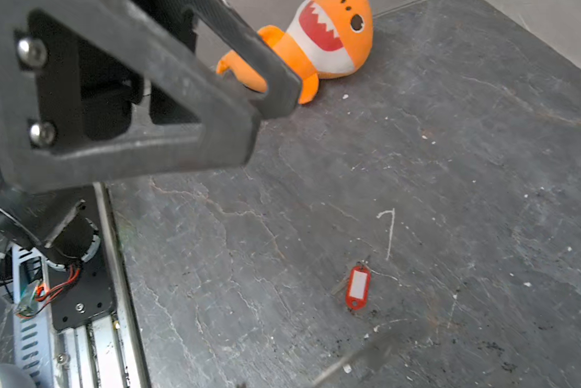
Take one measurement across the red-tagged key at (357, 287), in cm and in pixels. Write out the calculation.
Actual span ≈ 5.0 cm
Edges: (354, 309), (361, 264)
Span in the image = √((361 - 354)² + (309 - 264)²) = 46 px
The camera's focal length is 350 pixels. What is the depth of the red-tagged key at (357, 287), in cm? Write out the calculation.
Distance = focal length × actual span / span in the image = 350 × 5.0 / 46 = 38.0 cm
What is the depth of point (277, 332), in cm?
37.8
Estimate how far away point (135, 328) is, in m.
0.409
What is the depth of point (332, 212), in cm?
44.2
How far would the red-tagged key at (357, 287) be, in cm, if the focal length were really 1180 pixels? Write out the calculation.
Distance = focal length × actual span / span in the image = 1180 × 5.0 / 46 = 128.3 cm
